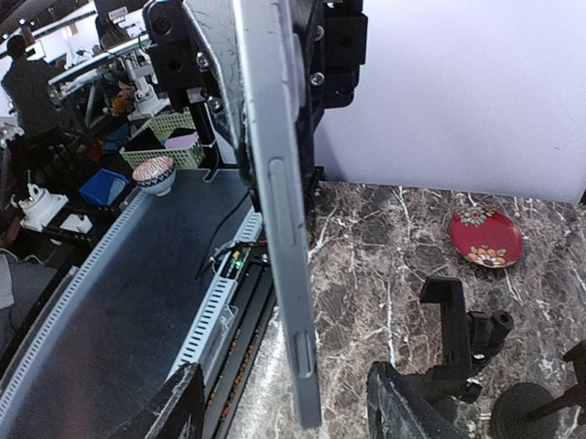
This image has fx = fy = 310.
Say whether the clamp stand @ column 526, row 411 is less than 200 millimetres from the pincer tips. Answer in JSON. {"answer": false}
